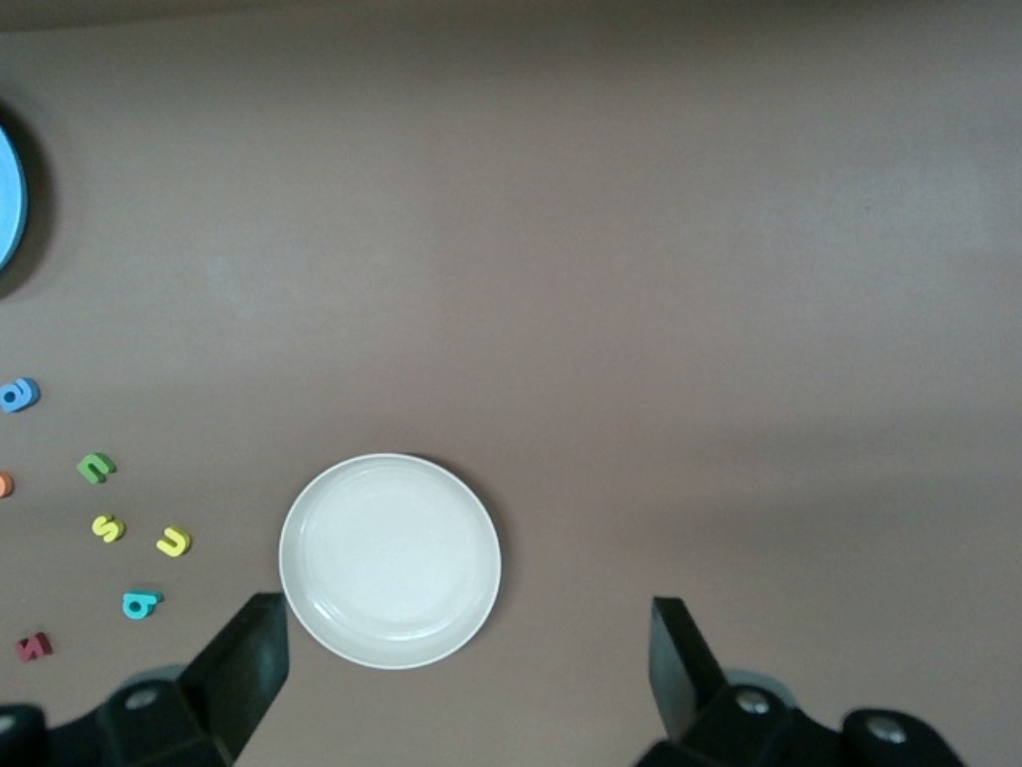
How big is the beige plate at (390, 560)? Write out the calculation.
Actual size ≈ 20.0 cm
Opposite edges: (278, 561), (502, 561)
Size in the image = 502 - 278 = 224 px
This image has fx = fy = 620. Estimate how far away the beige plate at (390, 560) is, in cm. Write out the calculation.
Distance = focal length * actual size / size in the image = 620 * 20.0 / 224 = 55.4 cm
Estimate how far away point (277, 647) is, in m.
0.14
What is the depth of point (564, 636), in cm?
57.2
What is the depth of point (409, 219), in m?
0.54
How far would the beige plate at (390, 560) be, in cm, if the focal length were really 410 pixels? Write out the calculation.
Distance = focal length * actual size / size in the image = 410 * 20.0 / 224 = 36.6 cm
